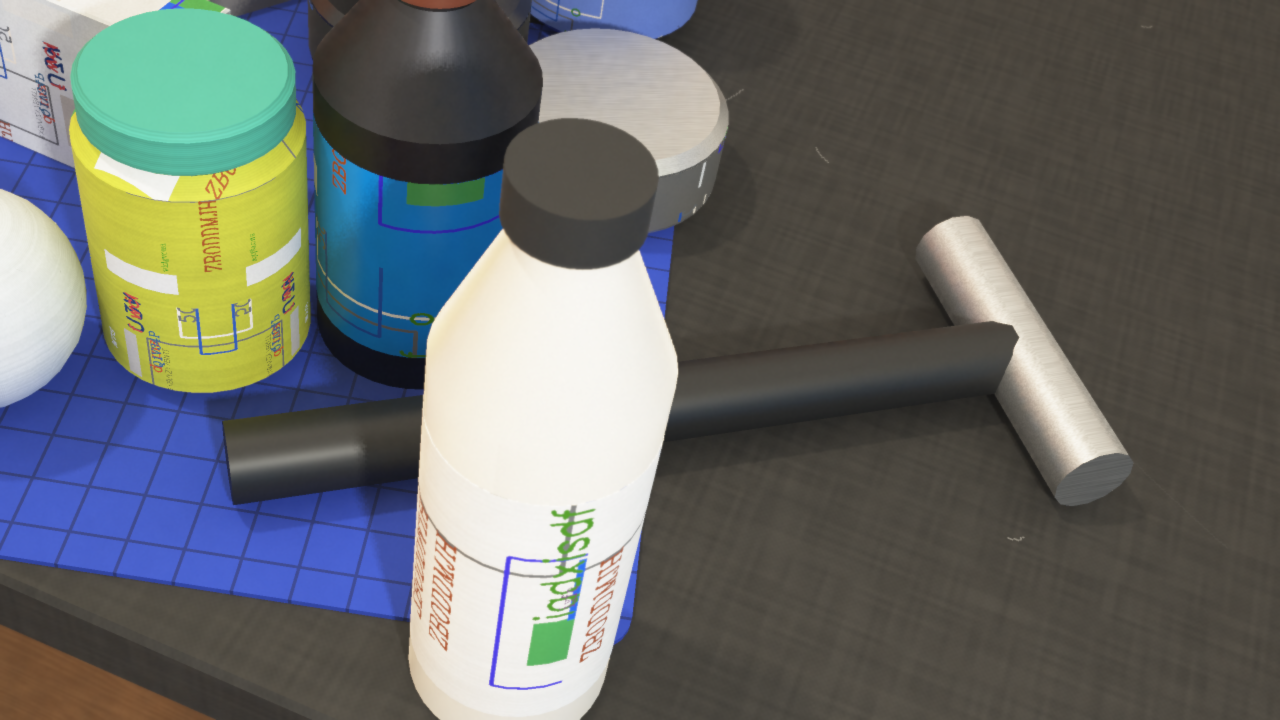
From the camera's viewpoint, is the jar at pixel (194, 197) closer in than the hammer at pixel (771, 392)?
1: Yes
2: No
1: Yes
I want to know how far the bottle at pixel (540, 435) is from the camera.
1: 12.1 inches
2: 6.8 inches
1: 12.1 inches
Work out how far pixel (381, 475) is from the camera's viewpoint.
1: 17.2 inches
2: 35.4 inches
1: 17.2 inches
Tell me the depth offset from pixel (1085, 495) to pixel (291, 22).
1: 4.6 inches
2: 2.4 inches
1: 4.6 inches
